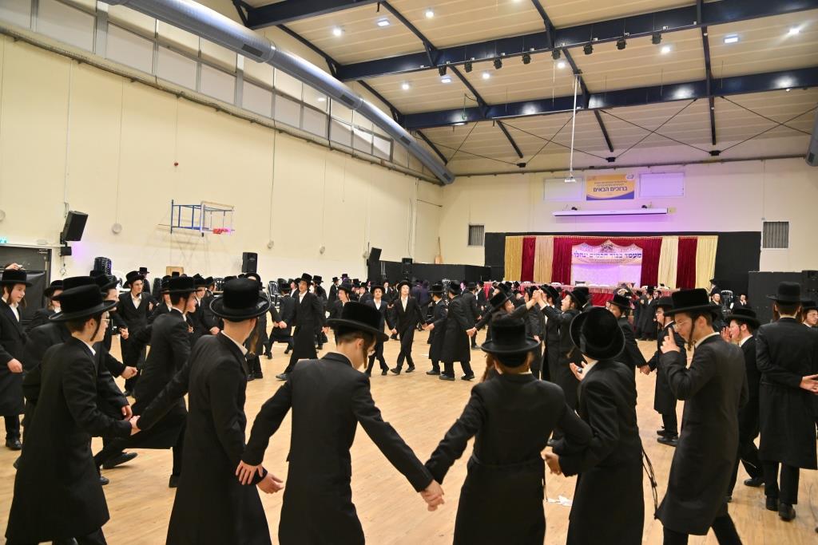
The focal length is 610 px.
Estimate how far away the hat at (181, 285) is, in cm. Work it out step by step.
Edge pixels: (168, 284), (194, 284)
Actual size ≈ 21.3 cm
Size in the image = 194 - 168 = 26 px
Depth = focal length * actual size / size in the image = 610 * 21.3 / 26 = 499.7 cm
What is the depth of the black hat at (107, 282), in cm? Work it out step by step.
Edge pixels: (95, 282), (118, 282)
Actual size ≈ 19.6 cm
Size in the image = 118 - 95 = 23 px
Depth = focal length * actual size / size in the image = 610 * 19.6 / 23 = 519.8 cm
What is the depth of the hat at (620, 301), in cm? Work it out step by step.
Edge pixels: (608, 300), (628, 309)
Actual size ≈ 26.0 cm
Size in the image = sqrt((628 - 608)^2 + (309 - 300)^2) = 22 px
Depth = focal length * actual size / size in the image = 610 * 26.0 / 22 = 720.9 cm
